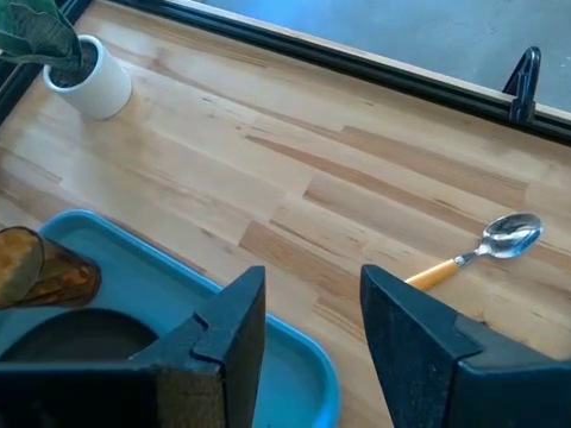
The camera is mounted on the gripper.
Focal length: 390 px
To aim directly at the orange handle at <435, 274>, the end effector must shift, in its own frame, down.
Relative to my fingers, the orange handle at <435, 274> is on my right.
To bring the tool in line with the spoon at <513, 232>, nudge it right.
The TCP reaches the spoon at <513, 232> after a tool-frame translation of 24.1 cm right, 10.8 cm down and 28.7 cm forward.
